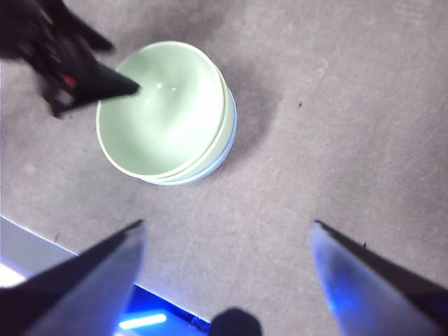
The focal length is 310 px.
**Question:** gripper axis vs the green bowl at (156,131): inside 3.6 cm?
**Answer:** No.

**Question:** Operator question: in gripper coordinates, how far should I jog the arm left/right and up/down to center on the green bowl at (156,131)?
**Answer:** Left by 8.4 cm, then down by 2.1 cm.

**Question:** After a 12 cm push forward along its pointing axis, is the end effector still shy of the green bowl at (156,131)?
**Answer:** Yes.

